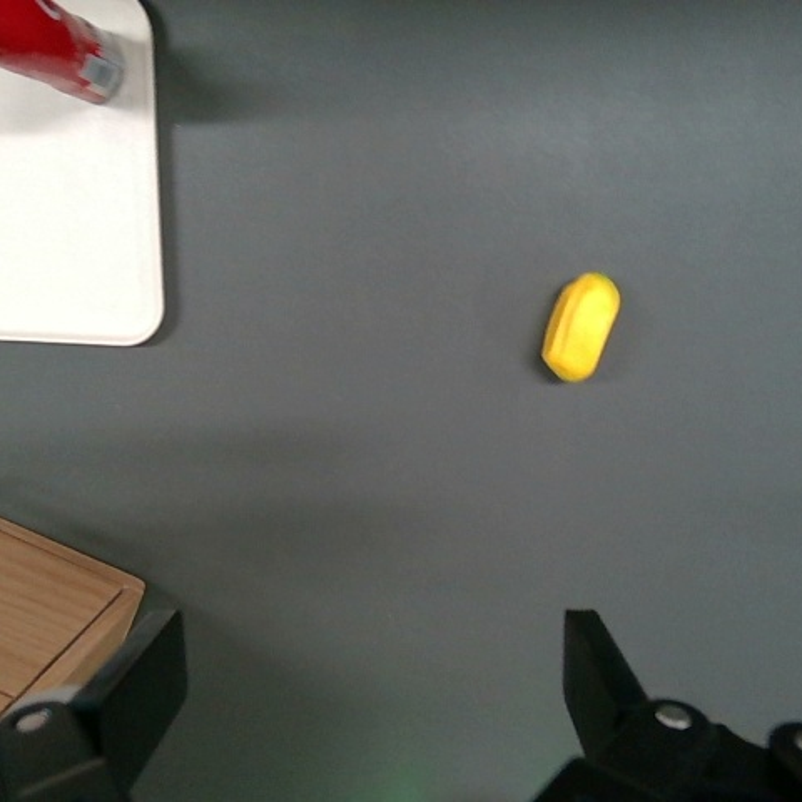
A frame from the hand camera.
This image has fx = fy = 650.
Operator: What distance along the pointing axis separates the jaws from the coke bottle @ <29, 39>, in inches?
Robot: 10.0 in
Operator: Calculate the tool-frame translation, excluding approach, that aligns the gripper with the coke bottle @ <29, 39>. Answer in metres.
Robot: 0.216 m left and 0.238 m up
